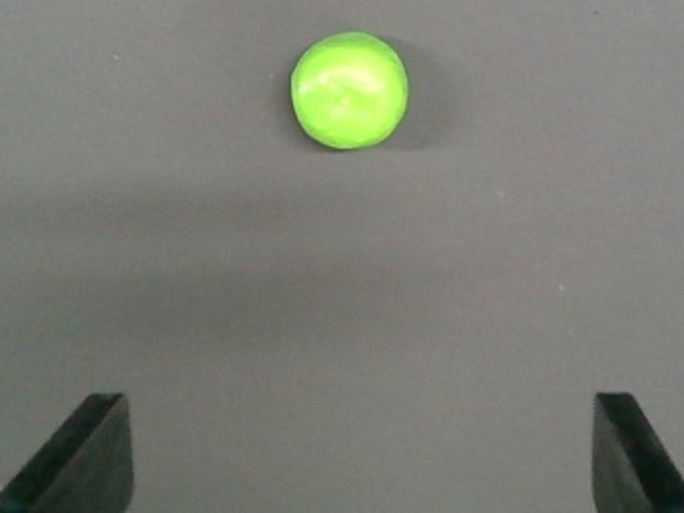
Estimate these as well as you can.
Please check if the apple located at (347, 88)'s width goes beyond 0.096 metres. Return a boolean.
False
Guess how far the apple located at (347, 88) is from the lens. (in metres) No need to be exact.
0.49 metres or so.
